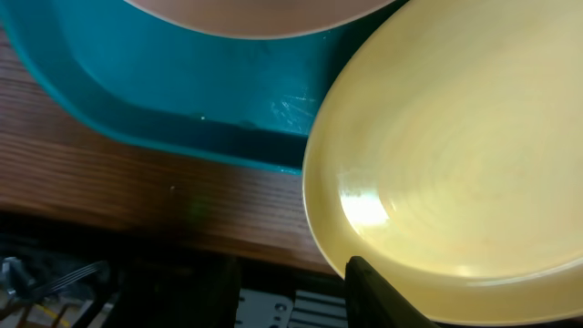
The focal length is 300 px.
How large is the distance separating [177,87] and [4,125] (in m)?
0.118

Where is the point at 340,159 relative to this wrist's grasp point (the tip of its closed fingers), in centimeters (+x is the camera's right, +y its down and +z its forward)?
(2.3, -3.6, 4.4)

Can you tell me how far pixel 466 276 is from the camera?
0.169 m

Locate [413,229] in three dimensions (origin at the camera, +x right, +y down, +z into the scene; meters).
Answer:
(0.066, 0.035, 0.162)

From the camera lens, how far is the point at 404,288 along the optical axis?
16.5 centimetres

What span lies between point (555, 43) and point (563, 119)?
0.036 meters

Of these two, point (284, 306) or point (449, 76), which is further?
point (284, 306)

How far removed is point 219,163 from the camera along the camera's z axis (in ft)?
0.562

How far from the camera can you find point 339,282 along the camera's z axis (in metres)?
0.203

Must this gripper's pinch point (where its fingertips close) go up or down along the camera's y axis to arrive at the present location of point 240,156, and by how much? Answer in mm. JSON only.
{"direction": "up", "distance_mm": 38}

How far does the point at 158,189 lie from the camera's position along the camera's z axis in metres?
0.188

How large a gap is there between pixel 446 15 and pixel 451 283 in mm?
143

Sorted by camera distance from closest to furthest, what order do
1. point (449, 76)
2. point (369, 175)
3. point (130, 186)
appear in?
1. point (449, 76)
2. point (369, 175)
3. point (130, 186)

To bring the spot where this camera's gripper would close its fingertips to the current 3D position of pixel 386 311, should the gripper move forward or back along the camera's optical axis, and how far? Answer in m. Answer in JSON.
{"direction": "back", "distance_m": 0.035}

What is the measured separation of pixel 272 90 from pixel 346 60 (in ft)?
0.123

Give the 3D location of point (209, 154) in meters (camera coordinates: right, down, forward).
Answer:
(-0.043, -0.005, 0.153)

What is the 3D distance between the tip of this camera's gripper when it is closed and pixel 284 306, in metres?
0.128

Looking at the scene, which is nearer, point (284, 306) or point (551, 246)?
point (551, 246)

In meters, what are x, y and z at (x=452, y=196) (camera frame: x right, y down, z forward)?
(0.083, 0.017, 0.154)

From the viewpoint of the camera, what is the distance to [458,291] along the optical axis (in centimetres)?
16.8

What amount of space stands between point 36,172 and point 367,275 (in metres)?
0.223

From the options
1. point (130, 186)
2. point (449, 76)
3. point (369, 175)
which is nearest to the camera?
point (449, 76)

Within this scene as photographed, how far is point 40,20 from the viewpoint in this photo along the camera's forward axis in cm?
12.7

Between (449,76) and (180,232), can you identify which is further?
(180,232)

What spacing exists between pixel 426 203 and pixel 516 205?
0.152 feet

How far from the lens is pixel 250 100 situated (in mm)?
149

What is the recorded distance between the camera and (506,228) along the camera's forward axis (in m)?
0.160
